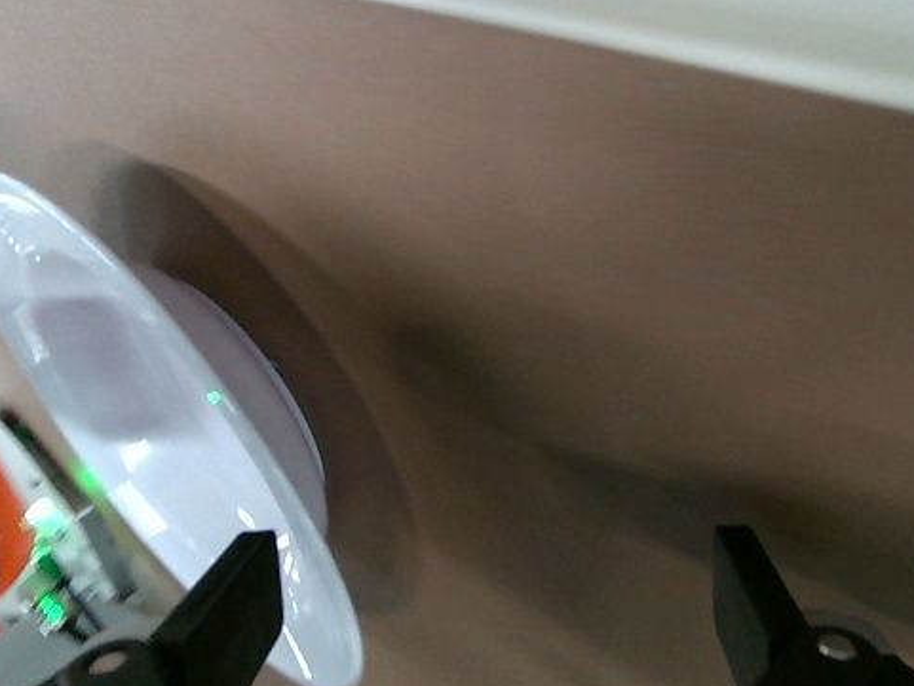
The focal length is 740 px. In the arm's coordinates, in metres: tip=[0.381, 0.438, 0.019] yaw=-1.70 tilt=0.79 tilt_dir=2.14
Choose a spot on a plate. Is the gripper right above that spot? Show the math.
Plate: at (166, 443)
Spot straight below the gripper: (556, 478)
Offset right in the image ≈ -0.196 m
Offset up in the image ≈ -0.097 m, ignoring height (the point only appears above the landing spot because of the viewpoint)
Image right, in the arm's axes = (cos(yaw), sin(yaw)) = (cos(-1.70), sin(-1.70)) = (-0.129, -0.992)
Image up, in the arm's axes = (-sin(yaw), cos(yaw)) = (0.992, -0.129)
Move = offset right · image right + offset up · image up = -0.196 · (-0.129, -0.992) + (-0.097) · (0.992, -0.129) = (-0.071, 0.207) m
New position = tip + move = (0.381, 0.438) + (-0.071, 0.207) = (0.310, 0.645) m
Length of the move = √((-0.071)² + 0.207²) = 0.219 m
Lined up (within 0.02 m)? 0.219 ≥ 0.02, so no
